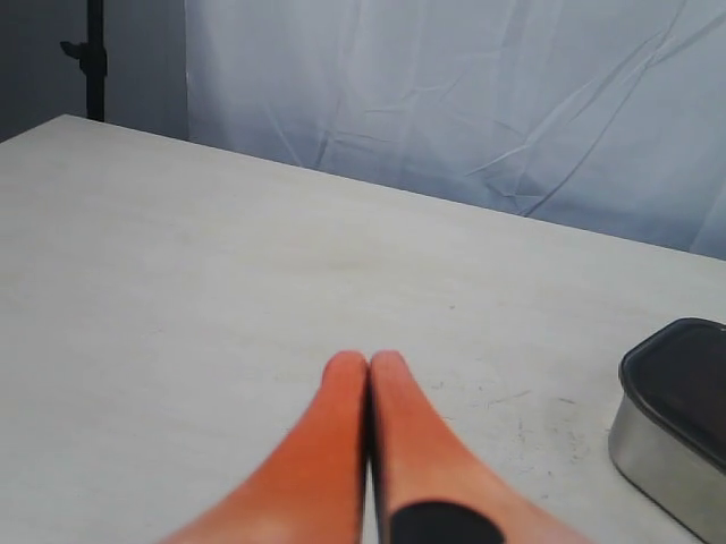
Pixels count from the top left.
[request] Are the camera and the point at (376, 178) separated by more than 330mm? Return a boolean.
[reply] true
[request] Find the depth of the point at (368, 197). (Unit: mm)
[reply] It's 670mm away.
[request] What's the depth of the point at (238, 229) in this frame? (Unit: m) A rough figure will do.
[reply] The point at (238, 229) sits about 0.55m away.
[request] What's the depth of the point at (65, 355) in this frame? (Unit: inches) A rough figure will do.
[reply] I'd say 15in.
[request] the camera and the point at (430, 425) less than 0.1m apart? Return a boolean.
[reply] true
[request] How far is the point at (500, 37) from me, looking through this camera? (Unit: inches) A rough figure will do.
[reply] About 26in from the camera.
